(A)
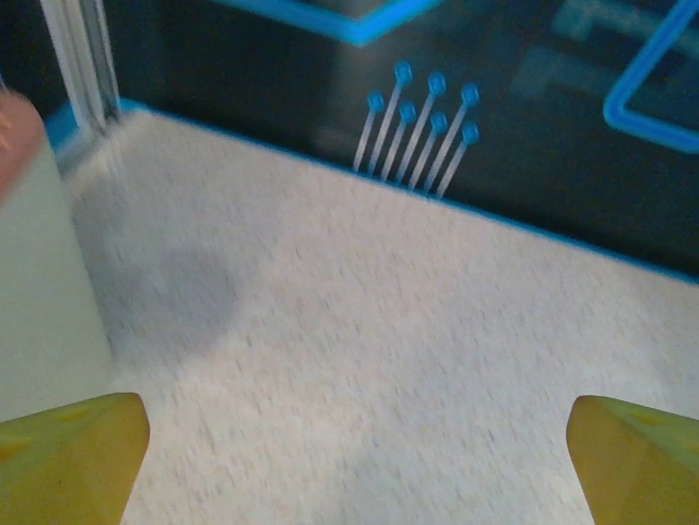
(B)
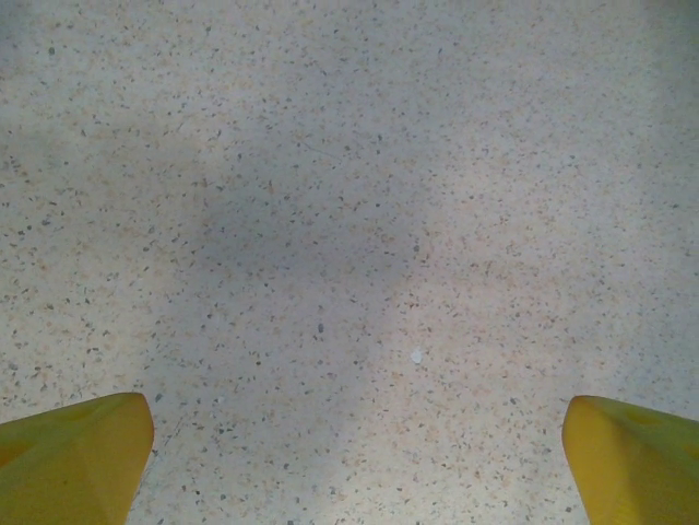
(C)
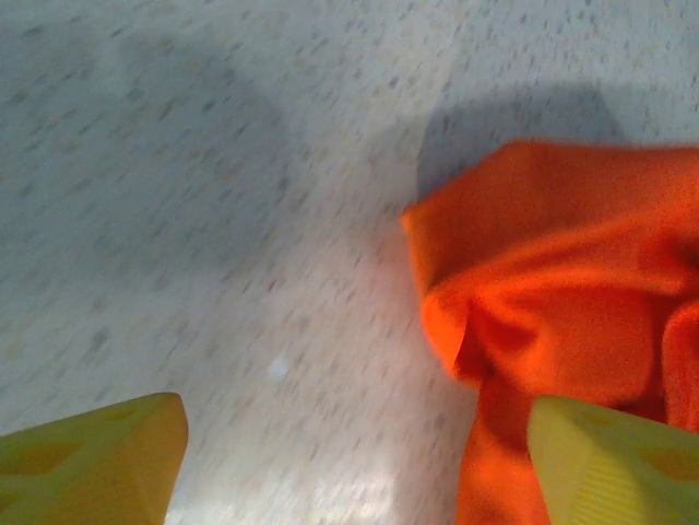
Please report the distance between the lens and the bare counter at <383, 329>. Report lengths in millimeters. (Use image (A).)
The camera is 383 mm from the bare counter at <383, 329>.
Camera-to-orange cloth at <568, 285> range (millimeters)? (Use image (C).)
The orange cloth at <568, 285> sits about 138 mm away.
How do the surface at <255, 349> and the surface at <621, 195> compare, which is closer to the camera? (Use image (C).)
The surface at <621, 195> is closer to the camera.
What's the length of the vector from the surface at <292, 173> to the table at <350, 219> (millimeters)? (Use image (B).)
About 48 mm, straight-line.
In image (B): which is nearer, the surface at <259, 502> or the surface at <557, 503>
The surface at <259, 502> is closer to the camera.
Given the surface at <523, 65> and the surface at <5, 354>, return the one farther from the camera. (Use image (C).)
My answer is the surface at <523, 65>.
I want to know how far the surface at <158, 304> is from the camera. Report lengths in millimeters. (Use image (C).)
The camera is 152 mm from the surface at <158, 304>.
